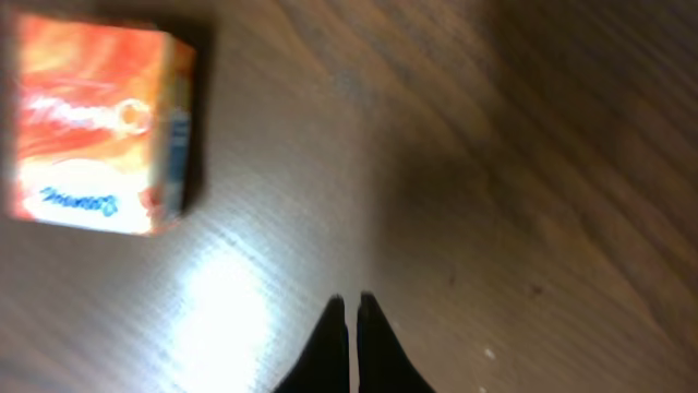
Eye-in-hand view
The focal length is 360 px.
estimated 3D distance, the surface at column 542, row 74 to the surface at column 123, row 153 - 16.7 cm
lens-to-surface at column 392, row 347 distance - 6.9 cm
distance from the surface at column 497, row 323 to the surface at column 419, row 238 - 5.3 cm
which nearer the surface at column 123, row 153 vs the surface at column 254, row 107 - the surface at column 123, row 153
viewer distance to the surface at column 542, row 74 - 14.8 cm
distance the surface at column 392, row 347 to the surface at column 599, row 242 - 13.3 cm
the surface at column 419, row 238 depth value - 15.5 cm
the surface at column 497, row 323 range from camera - 15.8 cm
